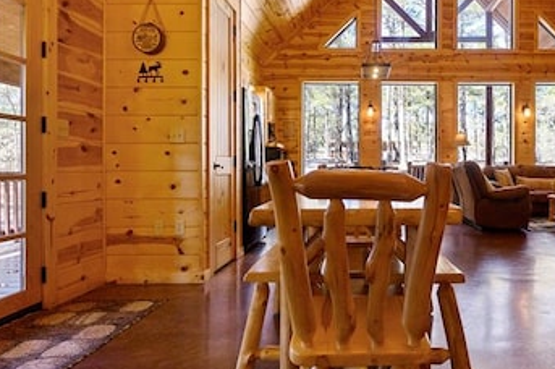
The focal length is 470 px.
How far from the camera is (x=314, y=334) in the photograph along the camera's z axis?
1296mm

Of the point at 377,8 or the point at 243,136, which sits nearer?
the point at 243,136

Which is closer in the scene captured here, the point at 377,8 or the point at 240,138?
the point at 240,138

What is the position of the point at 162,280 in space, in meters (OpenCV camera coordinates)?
(-0.79, 0.69, 3.72)

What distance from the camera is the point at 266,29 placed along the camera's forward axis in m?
7.61

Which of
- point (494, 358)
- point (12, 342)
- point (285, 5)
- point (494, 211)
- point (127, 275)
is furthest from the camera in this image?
point (285, 5)

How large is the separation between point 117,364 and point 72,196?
1459 mm

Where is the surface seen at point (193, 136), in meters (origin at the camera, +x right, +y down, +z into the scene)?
(-0.59, -0.36, 3.64)

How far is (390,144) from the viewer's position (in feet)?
29.2

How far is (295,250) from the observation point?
1195 millimetres

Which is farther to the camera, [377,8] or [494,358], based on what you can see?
[377,8]

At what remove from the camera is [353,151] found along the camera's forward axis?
8952 millimetres

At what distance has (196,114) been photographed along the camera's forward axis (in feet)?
11.9

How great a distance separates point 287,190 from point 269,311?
2025 mm

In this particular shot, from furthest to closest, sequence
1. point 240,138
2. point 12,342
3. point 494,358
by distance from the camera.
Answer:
point 240,138
point 12,342
point 494,358

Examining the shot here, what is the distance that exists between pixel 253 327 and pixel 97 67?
243 centimetres

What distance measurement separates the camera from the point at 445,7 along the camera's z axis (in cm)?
852

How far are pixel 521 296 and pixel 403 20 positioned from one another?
7061 mm

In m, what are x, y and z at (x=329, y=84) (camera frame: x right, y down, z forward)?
(1.03, -1.92, 8.99)

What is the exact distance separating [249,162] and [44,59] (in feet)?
7.50

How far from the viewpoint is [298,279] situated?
121cm

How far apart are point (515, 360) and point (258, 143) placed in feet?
12.3

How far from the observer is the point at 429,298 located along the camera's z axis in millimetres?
1187
